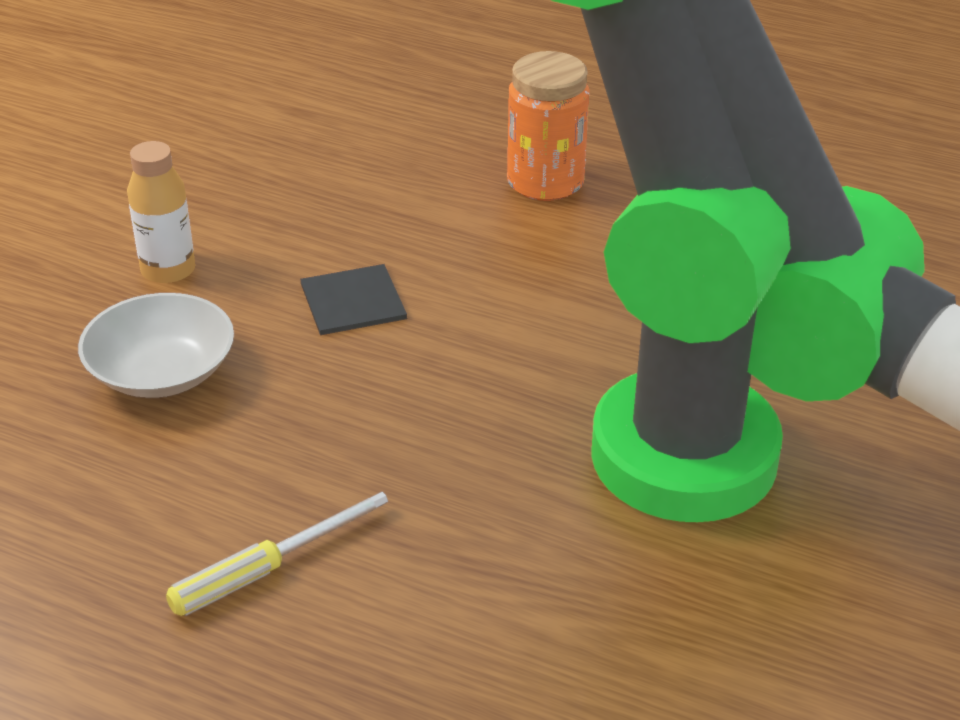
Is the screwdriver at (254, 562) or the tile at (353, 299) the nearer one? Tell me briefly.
Going with the screwdriver.
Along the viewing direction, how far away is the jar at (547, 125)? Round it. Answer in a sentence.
I'd say 125 centimeters.
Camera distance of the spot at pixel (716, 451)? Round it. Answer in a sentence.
That's 101 centimeters.
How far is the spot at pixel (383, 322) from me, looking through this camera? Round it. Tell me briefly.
Roughly 117 centimeters.
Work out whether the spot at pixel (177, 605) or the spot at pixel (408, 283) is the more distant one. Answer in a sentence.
I'd go with the spot at pixel (408, 283).
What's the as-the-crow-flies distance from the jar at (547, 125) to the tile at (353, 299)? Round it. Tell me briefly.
Roughly 22 centimeters.
